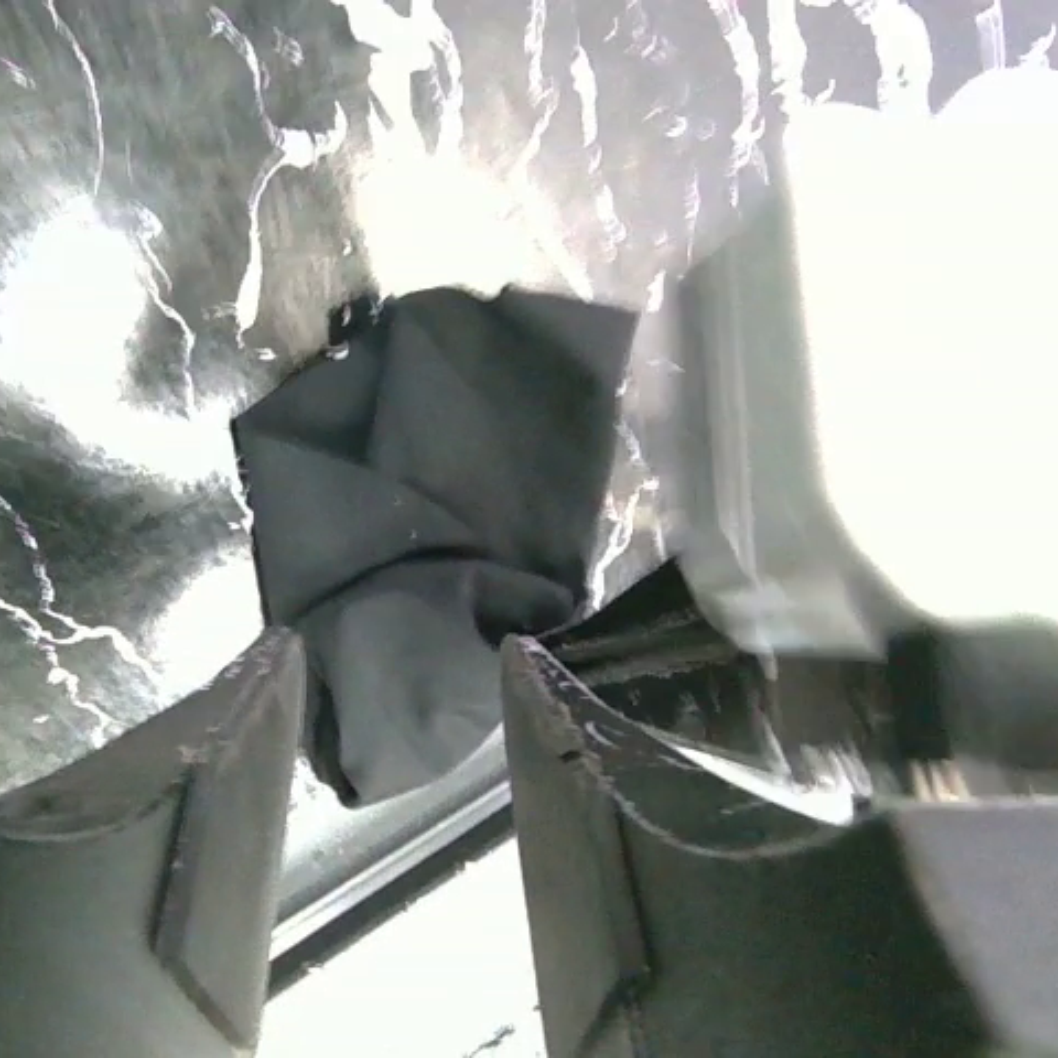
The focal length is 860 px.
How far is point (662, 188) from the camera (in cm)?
23.4
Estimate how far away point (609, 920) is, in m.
0.065
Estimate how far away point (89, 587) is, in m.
0.179
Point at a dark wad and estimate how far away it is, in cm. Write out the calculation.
Position in the image: (424, 474)
Endpoints: (367, 803), (446, 287)
Size in pixels = √((446 − 367)² + (803 − 287)²) = 522 px
True size ≈ 12.6 cm
Distance from the camera = focal length × true size / size in pixels = 860 × 12.6 / 522 = 20.8 cm
